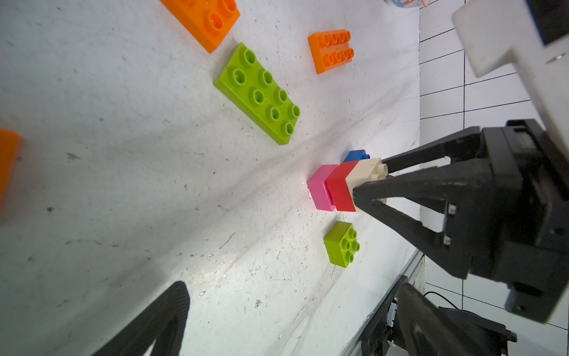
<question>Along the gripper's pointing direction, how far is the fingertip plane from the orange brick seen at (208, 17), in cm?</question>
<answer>around 6.8 centimeters</answer>
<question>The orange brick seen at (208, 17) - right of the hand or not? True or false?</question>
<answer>false</answer>
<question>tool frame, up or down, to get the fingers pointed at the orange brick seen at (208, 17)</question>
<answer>up</answer>
